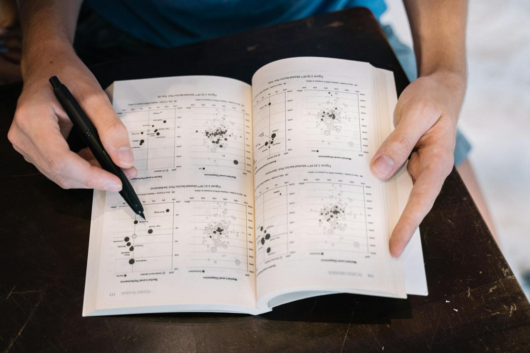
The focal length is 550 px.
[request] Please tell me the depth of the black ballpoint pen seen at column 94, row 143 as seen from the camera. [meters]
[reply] roughly 0.461 m
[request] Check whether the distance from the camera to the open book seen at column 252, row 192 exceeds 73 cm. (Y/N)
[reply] N
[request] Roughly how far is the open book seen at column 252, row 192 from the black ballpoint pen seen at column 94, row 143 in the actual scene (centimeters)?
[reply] roughly 14.0 cm
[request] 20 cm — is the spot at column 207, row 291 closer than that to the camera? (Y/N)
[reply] N
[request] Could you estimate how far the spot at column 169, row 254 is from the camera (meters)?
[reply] roughly 0.457 m
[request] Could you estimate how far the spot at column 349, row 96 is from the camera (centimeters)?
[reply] roughly 50.9 cm
